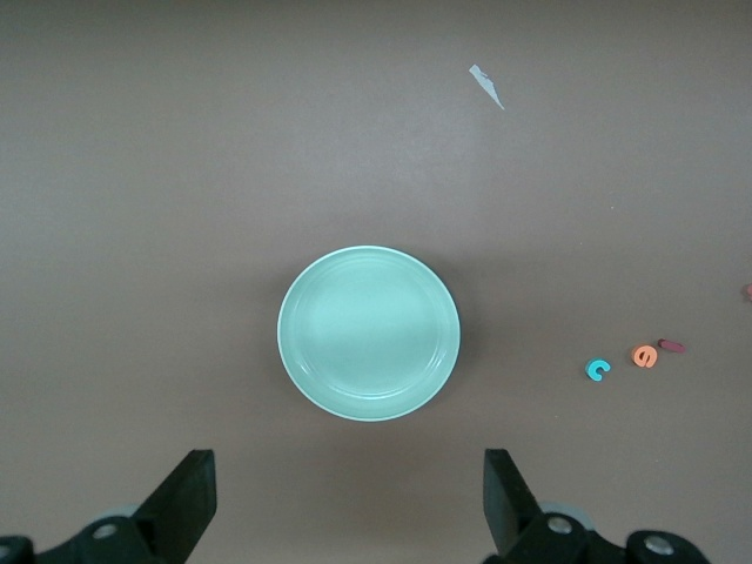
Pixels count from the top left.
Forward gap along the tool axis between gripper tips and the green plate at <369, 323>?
13.7 in forward.
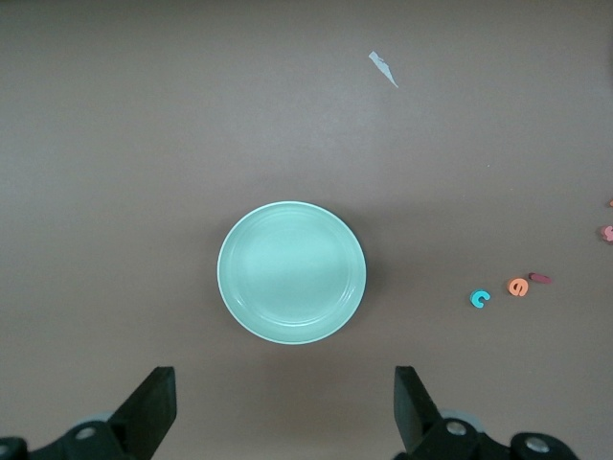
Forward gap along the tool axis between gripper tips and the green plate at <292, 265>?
13.7 in forward.
